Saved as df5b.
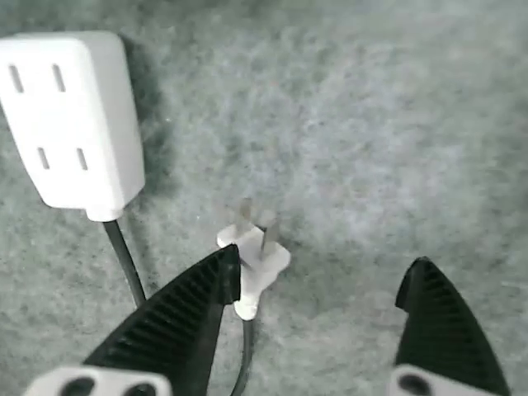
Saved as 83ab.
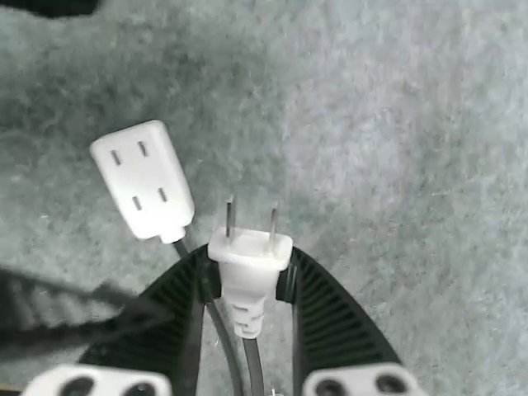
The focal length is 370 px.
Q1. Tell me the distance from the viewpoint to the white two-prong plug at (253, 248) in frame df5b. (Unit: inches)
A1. 5.5 in

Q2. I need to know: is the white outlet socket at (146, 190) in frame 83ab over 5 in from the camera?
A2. yes

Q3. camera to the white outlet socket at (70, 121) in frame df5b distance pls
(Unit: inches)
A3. 4.2 in

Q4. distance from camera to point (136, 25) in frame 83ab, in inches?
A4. 6.7 in

